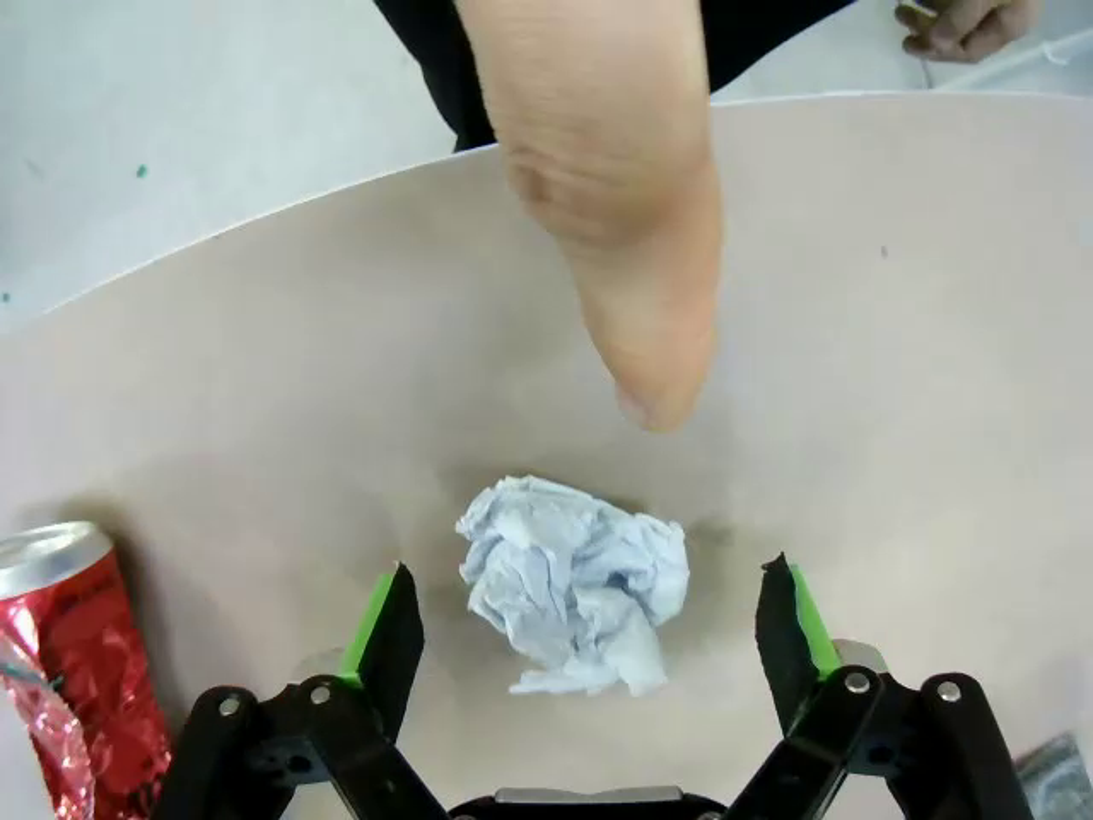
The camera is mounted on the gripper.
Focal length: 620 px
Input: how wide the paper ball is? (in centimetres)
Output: About 5.3 cm.
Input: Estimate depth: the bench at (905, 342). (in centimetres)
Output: About 15.7 cm.
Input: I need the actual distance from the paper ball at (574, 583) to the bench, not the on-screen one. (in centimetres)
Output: About 11.5 cm.
